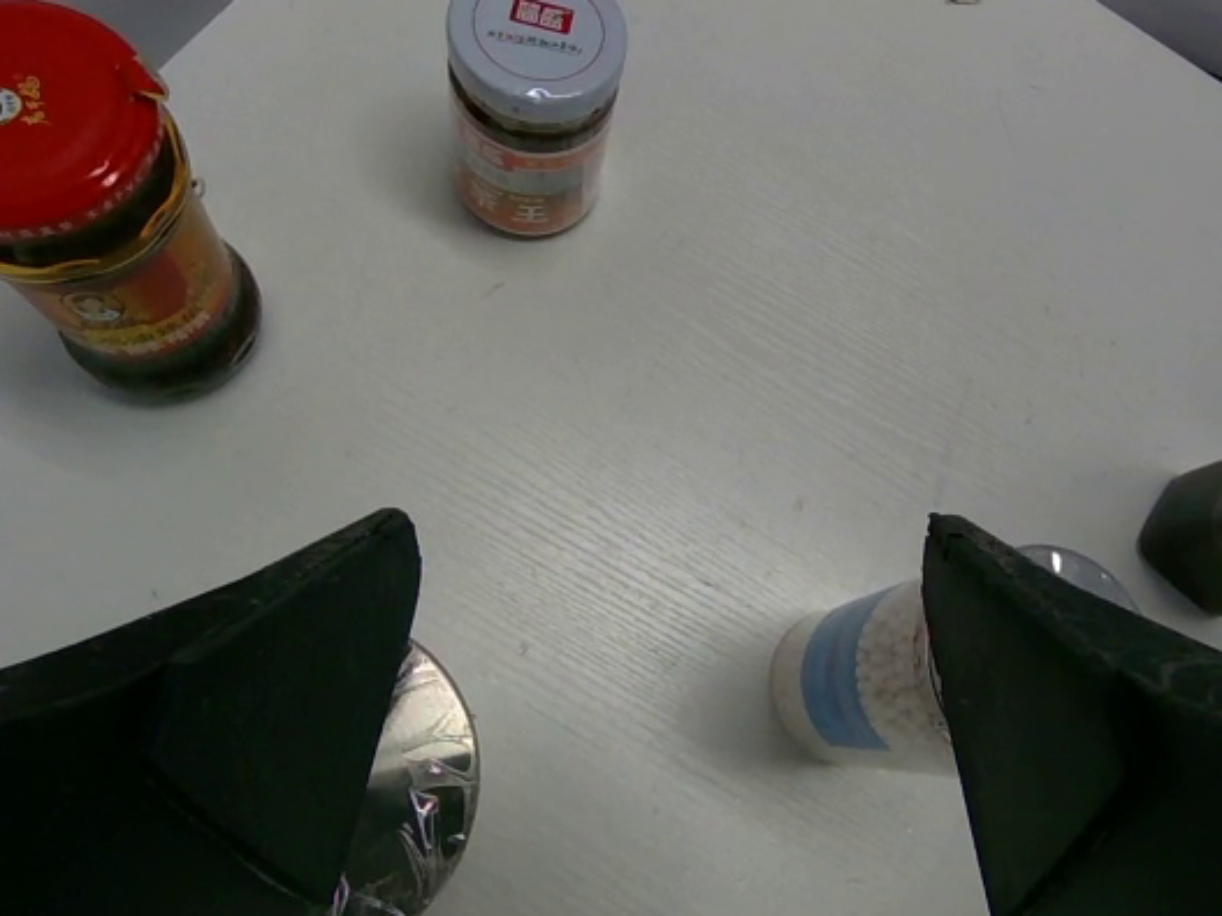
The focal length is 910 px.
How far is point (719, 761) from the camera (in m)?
0.339
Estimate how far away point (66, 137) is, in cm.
22.0
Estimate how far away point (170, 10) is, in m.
0.390
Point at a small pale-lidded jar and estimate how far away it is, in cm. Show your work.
Pixel: (539, 38)
Edge pixels: (453, 97), (615, 97)
Apparent size = 615 - 453 = 162 px
Actual size ≈ 5.6 cm
Distance from the camera = focal length × actual size / apparent size = 910 × 5.6 / 162 = 31.5 cm
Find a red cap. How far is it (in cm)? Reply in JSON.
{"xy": [70, 126], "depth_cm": 22.1}
